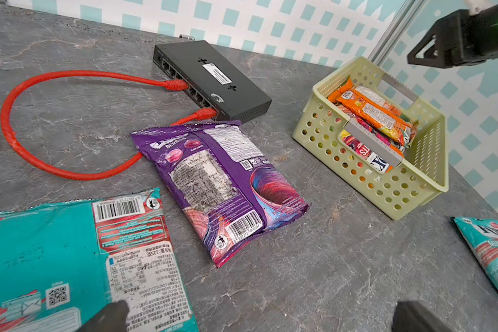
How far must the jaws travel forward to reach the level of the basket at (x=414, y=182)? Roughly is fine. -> Approx. 0.24 m.
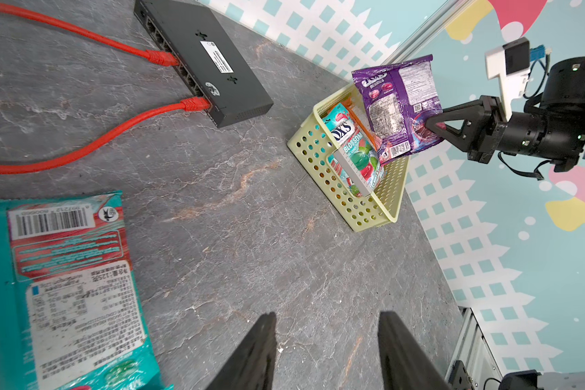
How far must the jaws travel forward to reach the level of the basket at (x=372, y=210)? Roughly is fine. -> Approx. 0.26 m.
